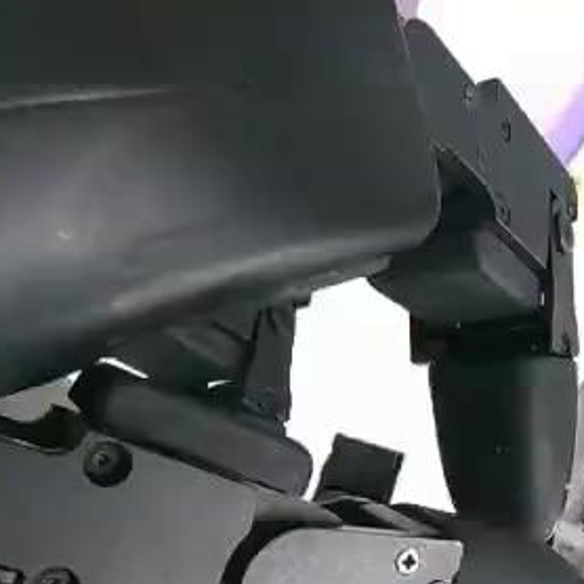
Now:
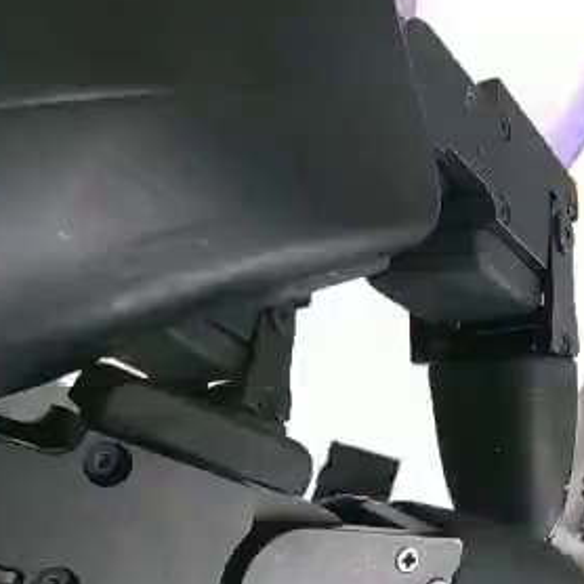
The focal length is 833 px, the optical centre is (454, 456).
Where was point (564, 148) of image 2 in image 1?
[563, 146]
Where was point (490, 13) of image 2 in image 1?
[491, 6]
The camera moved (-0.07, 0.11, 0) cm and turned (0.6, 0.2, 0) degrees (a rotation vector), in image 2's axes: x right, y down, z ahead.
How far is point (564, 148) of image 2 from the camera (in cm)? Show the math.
Same point in image 1: (563, 146)
Lens distortion: small
Corrected for the turn = (563, 146) rotated by (-0.6, -0.2, 0) degrees = (560, 156)
Shift in y = 156 - 148 = 8 px, too small to triangulate
Estimated depth ≈ 37.3 cm
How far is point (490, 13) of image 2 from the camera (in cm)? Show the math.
Same point in image 1: (491, 6)
Lens distortion: too large to triangulate
Estimated depth ≈ 28.7 cm
